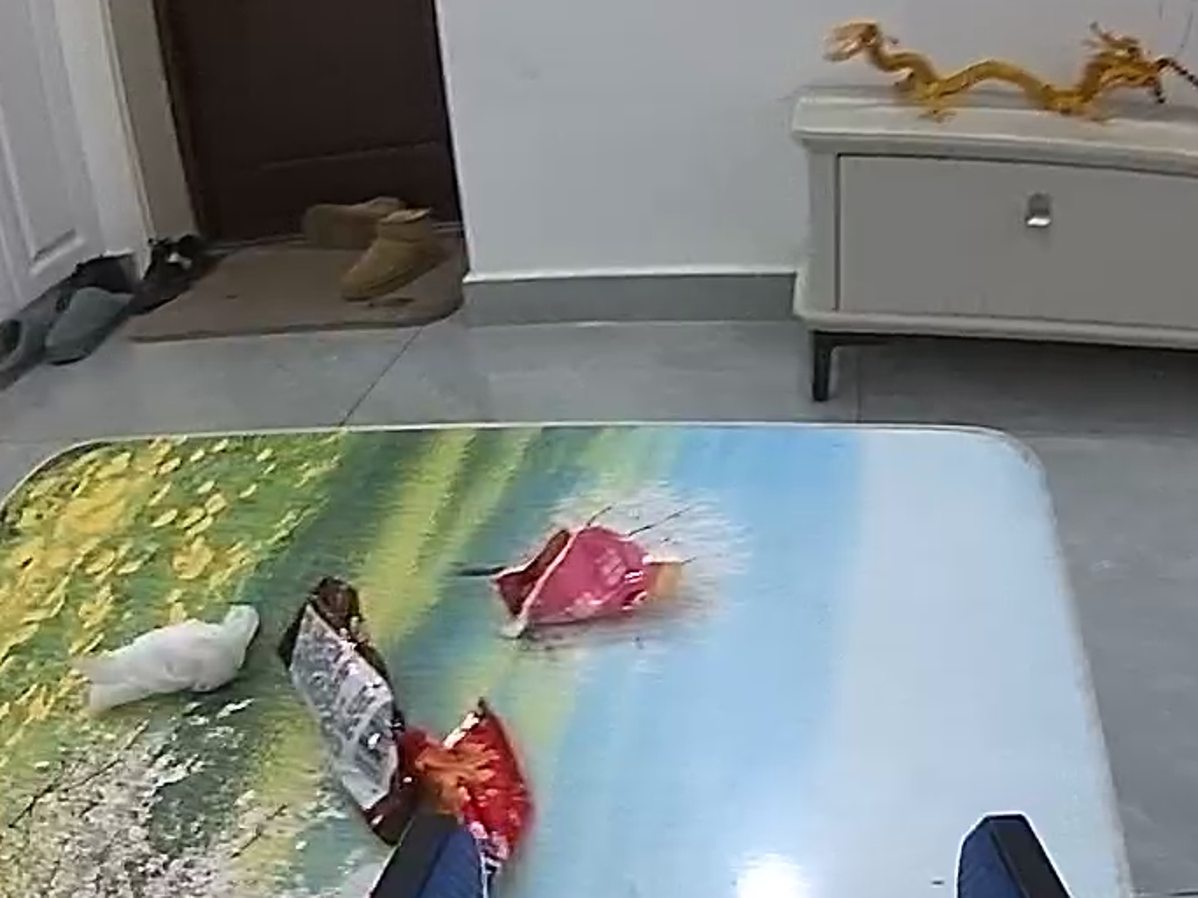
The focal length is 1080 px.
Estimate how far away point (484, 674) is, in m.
0.40
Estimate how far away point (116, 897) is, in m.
0.31
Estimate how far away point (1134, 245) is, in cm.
135.8
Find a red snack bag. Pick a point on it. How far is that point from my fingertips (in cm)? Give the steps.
Where the fingertips would meet: pixel (730, 862), depth ~ 12.9 cm
Red snack bag: pixel (585, 575), depth ~ 41.0 cm
Ahead = object depth - fingertip depth = 41.0 - 12.9 = 28.1 cm
Right of the fingertips ~ -5.3 cm
Down from the fingertips ~ -3.3 cm
Straight-line distance = sqrt(ahead**2 + right**2 + down**2) = sqrt(28.1**2 + (-5.3)**2 + (-3.3)**2) = 28.8 cm
